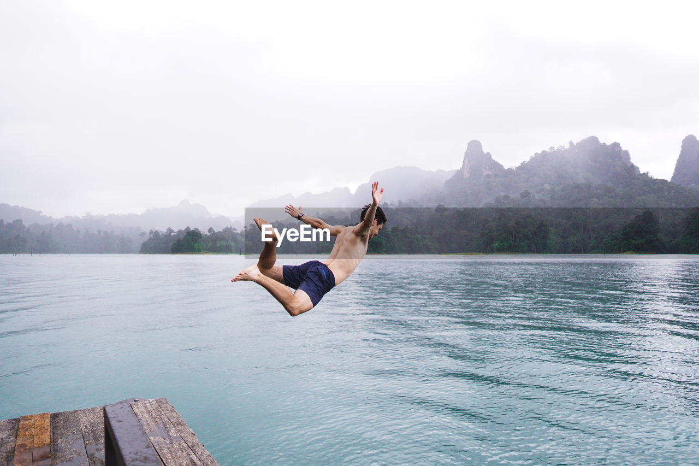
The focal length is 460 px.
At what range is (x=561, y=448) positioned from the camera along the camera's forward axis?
33.3ft

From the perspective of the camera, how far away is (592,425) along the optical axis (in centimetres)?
1123

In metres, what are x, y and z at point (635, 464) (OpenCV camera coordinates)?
(5.90, 4.78, 9.57)

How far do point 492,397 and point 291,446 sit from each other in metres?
5.94

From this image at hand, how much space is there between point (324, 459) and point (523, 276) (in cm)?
4787

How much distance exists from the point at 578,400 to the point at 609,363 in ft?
14.6

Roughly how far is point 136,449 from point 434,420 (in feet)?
31.7

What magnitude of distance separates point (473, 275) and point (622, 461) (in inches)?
1890

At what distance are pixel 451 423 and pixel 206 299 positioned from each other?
28602mm

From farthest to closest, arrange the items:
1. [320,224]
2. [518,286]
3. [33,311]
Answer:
[518,286] > [33,311] > [320,224]

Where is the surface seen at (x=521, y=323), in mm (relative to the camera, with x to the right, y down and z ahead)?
(8749, 4603, 23547)

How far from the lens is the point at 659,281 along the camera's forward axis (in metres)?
43.4

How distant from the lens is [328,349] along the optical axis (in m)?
19.5

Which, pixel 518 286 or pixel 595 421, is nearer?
pixel 595 421

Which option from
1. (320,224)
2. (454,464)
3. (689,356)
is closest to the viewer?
(320,224)

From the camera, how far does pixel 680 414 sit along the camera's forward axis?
11859 mm

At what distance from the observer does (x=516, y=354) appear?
689 inches

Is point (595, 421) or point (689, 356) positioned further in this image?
point (689, 356)

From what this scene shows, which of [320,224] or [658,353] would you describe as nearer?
[320,224]

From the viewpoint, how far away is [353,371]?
1606 centimetres

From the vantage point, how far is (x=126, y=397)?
14.0m

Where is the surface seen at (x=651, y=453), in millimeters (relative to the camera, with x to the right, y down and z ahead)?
(6578, 4798, 10109)

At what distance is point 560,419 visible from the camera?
11.5m
